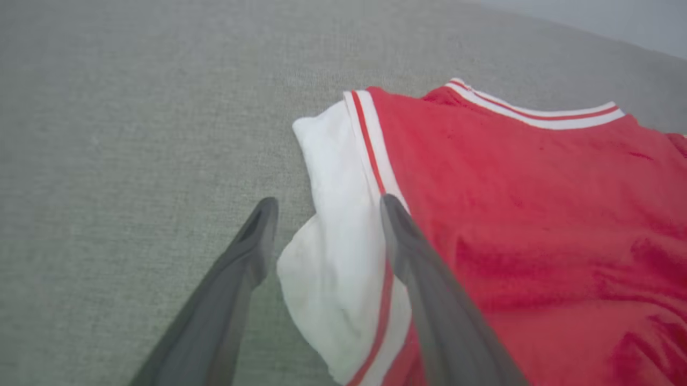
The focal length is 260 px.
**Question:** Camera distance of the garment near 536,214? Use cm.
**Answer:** Estimated at 15.2 cm.

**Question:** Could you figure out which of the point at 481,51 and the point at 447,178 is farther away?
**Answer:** the point at 481,51

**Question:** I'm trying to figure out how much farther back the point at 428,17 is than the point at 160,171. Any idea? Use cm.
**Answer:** Roughly 11.5 cm farther from the camera.

